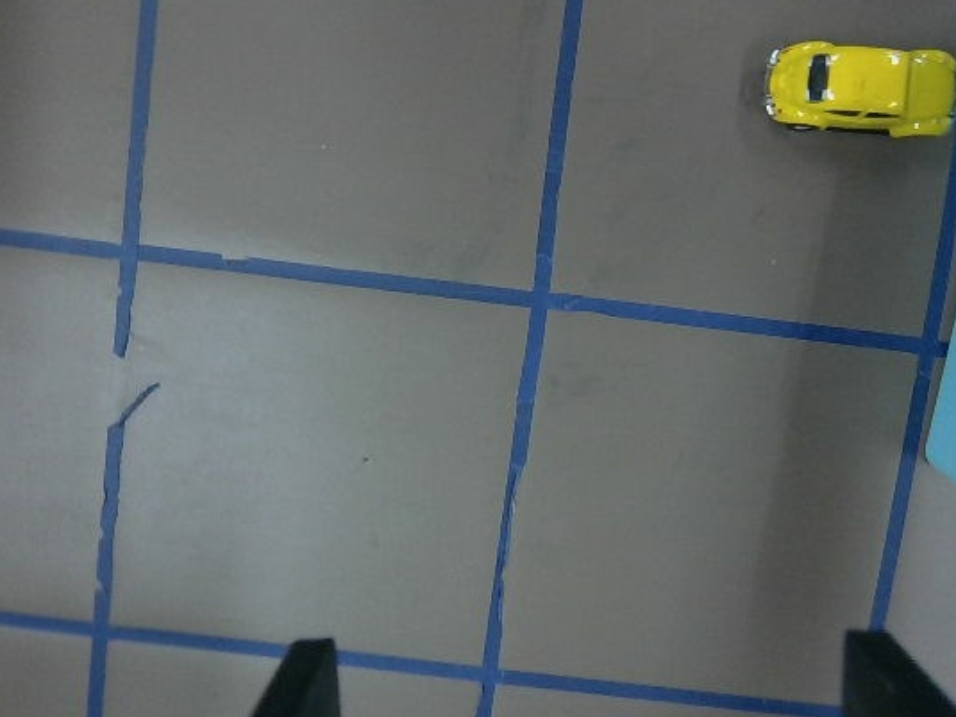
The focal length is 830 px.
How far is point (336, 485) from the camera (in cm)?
51.3
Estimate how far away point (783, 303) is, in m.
0.502
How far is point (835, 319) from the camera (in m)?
0.503
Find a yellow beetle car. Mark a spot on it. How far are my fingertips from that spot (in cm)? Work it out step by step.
Where the fingertips would meet: at (584, 651), depth ≈ 16.0 cm
Yellow beetle car: at (824, 84), depth ≈ 46.3 cm
Ahead = object depth - fingertip depth = 46.3 - 16.0 = 30.3 cm
Right of the fingertips ≈ 15.6 cm
Down from the fingertips ≈ -20.7 cm
Straight-line distance = √(ahead² + right² + down²) = √(30.3² + 15.6² + (-20.7)²) = 39.9 cm
